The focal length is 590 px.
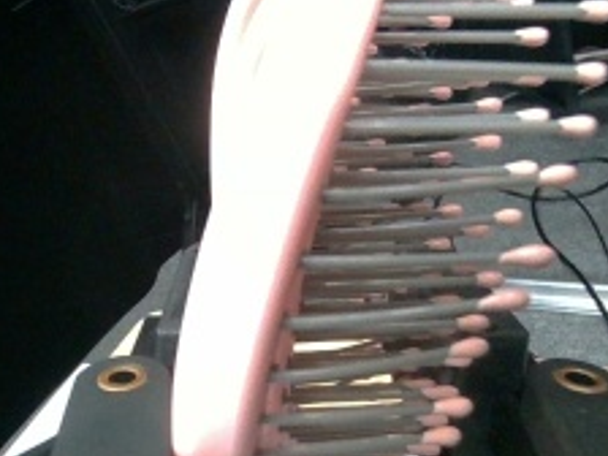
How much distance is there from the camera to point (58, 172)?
125.6 centimetres

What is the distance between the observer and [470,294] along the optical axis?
0.246 feet

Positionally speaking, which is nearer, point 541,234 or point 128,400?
point 128,400

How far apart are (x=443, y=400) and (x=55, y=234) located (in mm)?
1311

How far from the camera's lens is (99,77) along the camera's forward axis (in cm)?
133.6

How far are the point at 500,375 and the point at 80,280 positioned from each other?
1359 millimetres

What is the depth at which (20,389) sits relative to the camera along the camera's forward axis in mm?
1199

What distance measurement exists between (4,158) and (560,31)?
1266mm

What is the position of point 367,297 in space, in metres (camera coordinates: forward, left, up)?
(0.074, -0.008, -0.009)

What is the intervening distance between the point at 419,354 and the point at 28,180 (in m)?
1.278

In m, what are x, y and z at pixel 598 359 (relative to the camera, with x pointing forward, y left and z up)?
(1.098, -0.529, -0.239)

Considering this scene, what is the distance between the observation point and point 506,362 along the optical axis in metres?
0.076

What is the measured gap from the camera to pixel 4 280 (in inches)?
45.61

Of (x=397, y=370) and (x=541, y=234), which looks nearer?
(x=397, y=370)

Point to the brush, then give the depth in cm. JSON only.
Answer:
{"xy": [278, 242], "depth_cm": 5.8}

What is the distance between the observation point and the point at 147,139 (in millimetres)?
1461

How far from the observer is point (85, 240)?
1328 mm

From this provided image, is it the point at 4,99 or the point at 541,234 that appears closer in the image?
the point at 4,99
